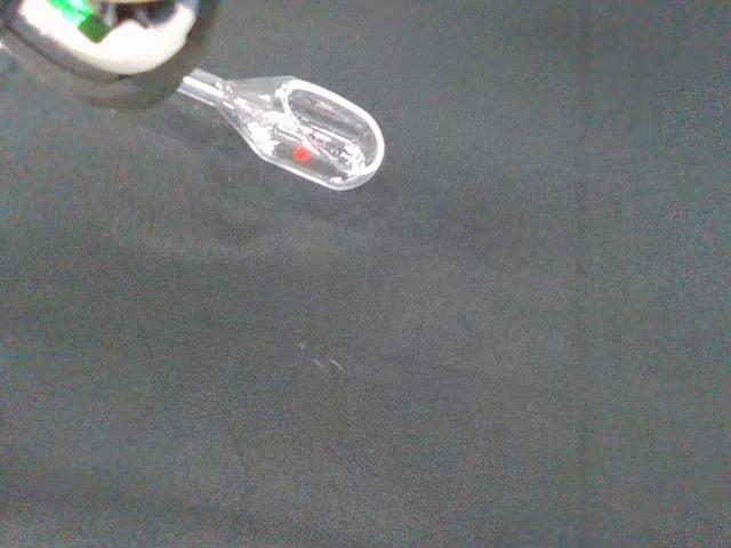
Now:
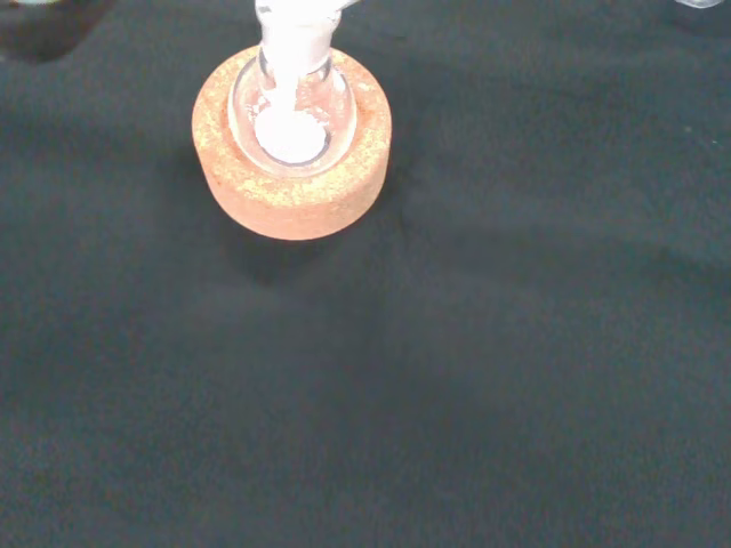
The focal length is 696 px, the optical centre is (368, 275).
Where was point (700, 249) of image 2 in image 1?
[293, 530]
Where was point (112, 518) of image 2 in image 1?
out of view
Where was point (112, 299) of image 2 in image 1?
out of view
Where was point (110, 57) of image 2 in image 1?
out of view
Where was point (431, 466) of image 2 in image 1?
out of view
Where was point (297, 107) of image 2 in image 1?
out of view
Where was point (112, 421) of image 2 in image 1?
out of view
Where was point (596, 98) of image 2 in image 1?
[192, 318]
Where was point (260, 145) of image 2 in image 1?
out of view
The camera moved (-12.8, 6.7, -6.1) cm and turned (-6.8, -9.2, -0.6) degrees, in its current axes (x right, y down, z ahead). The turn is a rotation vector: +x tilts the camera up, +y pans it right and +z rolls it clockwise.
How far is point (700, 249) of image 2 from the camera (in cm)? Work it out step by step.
Same point in image 1: (293, 530)
Lens distortion: small
Without the rotation = (293, 530) rotated by (6.8, 9.2, 0.6) degrees = (404, 439)
Disparity in x = 404 − 700 = -296 px
Pixels from centre = 404 − 368 = 36 px
Depth = (focal length × move right − pixels from centre × move ahead) ÷ disparity = (696 × (-12.8) − 36 × (-6.1)) ÷ (-296) = (-8908.8 − (-219.6)) ÷ (-296) = -8689.2 ÷ (-296) = 29.4 cm
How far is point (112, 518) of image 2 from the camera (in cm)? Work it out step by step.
Same point in image 1: out of view, so can't triangulate
Depth ≈ 24.3 cm
